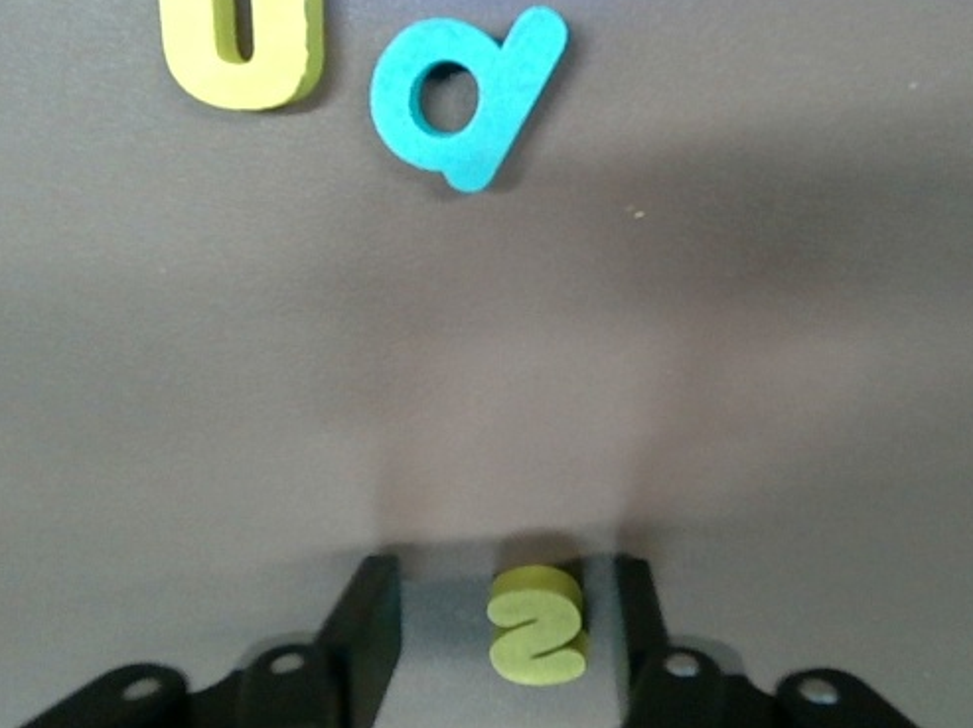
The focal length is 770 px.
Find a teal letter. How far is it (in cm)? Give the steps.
Pixel: (510, 73)
Endpoints: (395, 39), (530, 114)
Span in the image = √((530 − 395)² + (114 − 39)²) = 154 px
Real span ≈ 2.4 cm
Distance = focal length × real span / span in the image = 770 × 2.4 / 154 = 12.0 cm
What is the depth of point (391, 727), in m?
0.173
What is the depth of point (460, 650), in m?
0.165
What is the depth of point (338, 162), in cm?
13.3
